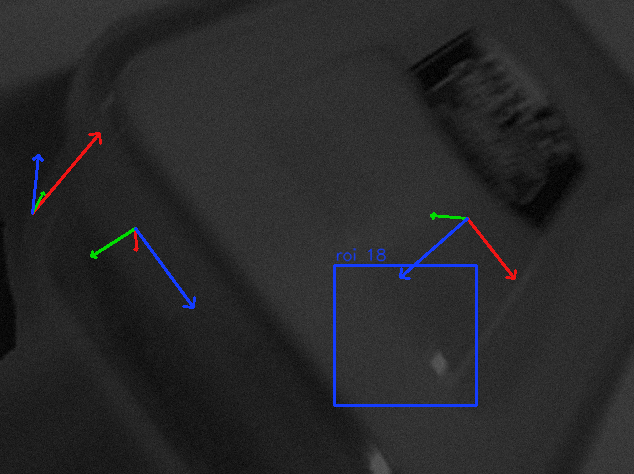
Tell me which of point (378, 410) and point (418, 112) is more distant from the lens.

point (418, 112)

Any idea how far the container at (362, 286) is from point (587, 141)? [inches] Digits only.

4.3

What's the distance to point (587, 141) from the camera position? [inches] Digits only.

8.2

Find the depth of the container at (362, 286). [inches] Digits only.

5.2

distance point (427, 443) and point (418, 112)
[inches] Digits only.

3.0

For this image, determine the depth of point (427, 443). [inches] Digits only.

5.0

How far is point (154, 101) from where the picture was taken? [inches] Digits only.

4.9

